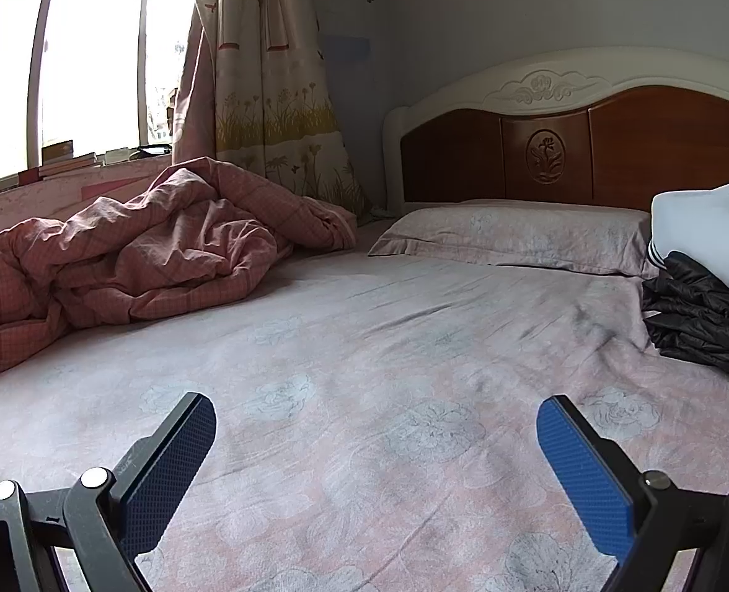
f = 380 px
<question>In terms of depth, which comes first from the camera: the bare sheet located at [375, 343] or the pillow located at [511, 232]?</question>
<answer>Of the two, the bare sheet located at [375, 343] and the pillow located at [511, 232], the one nearest the camera is the bare sheet.</answer>
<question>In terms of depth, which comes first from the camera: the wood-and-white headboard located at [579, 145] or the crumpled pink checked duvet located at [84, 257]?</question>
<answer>Of the two, the wood-and-white headboard located at [579, 145] and the crumpled pink checked duvet located at [84, 257], the one nearest the camera is the crumpled pink checked duvet.</answer>
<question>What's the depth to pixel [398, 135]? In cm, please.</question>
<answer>Looking through the camera, pixel [398, 135] is about 145.4 cm away.</answer>
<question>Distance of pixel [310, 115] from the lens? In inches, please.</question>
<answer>From where the picture was taken, pixel [310, 115] is about 44.1 in away.</answer>
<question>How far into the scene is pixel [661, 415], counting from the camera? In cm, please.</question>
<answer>The camera is separated from pixel [661, 415] by 21.0 cm.</answer>
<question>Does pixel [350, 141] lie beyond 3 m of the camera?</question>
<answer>no</answer>
